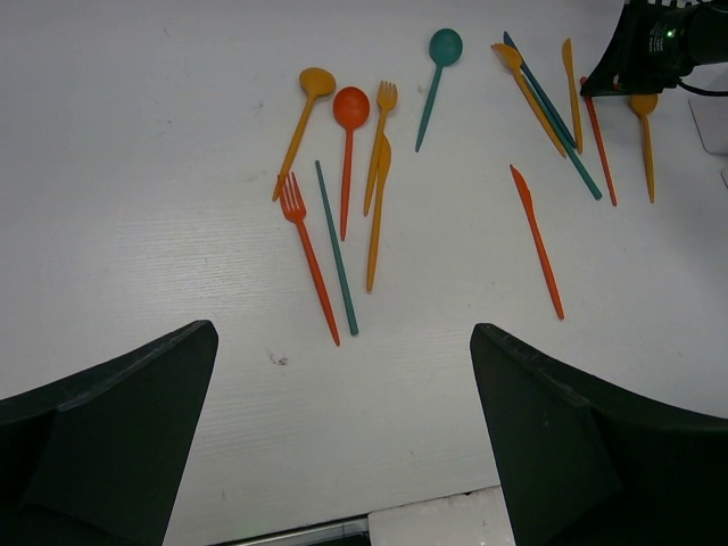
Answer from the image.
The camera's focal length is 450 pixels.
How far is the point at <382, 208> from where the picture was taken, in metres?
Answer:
~0.467 m.
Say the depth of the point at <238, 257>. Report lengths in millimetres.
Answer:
~421 mm.
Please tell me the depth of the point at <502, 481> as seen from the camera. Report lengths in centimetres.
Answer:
~12.0 cm.
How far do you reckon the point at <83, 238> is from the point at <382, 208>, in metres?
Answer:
~0.284 m.
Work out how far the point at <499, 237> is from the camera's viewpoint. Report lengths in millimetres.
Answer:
~487 mm.
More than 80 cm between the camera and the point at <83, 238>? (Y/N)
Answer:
N.
